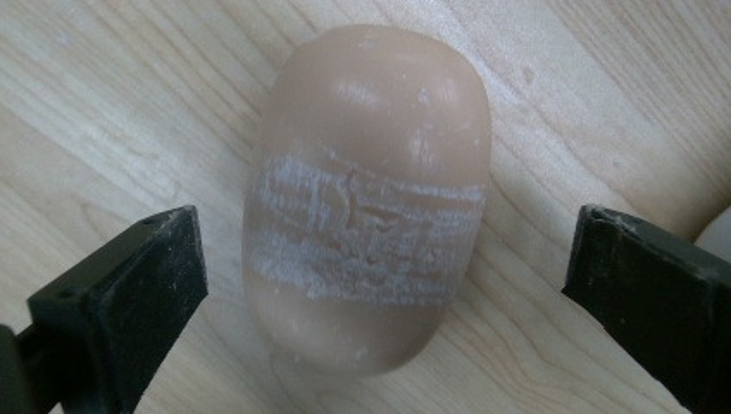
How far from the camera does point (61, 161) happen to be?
0.362 feet

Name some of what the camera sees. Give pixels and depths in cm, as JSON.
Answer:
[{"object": "peach oval soap bar", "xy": [371, 197], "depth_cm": 7.3}]

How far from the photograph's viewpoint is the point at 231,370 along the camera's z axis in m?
0.129

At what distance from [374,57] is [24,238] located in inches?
4.96

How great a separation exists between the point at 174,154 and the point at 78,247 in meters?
0.047

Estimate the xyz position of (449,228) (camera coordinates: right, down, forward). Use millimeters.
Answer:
(17, 4, 76)

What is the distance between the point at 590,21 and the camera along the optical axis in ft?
0.308

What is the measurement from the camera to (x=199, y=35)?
0.098 m

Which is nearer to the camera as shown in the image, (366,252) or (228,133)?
(366,252)

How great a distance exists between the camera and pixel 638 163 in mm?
103

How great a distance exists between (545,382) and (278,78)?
0.409 feet

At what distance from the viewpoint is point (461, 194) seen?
0.246 feet

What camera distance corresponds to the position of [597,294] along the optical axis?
0.267 feet

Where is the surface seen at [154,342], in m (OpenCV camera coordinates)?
(-0.039, 0.025, 0.070)

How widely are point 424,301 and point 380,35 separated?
0.180 feet

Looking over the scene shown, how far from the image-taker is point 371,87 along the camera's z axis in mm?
70

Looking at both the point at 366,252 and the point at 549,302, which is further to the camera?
the point at 549,302

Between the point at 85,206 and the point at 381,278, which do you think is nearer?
the point at 381,278
